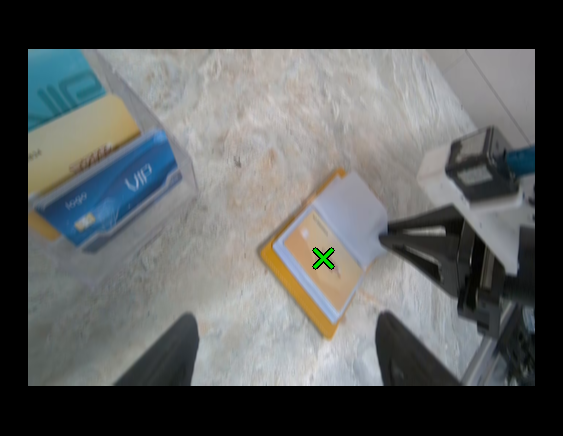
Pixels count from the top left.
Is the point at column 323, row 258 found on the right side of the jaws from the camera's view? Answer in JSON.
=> {"answer": true}
